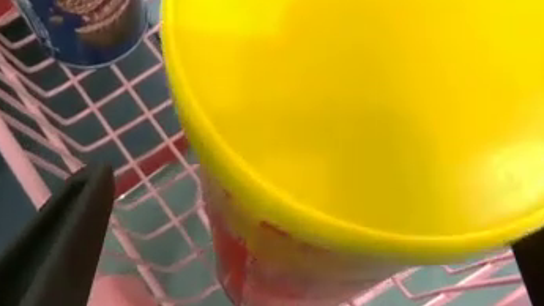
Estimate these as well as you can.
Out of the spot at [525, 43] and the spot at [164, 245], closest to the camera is the spot at [525, 43].
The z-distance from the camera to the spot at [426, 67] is 0.079 metres.
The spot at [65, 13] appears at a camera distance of 0.277 metres.
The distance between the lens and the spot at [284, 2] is 0.083 metres.
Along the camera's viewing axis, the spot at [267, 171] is 0.075 metres out.
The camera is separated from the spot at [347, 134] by 0.076 metres.
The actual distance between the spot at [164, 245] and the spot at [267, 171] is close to 0.850 metres.
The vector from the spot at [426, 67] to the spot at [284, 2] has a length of 0.023 metres.
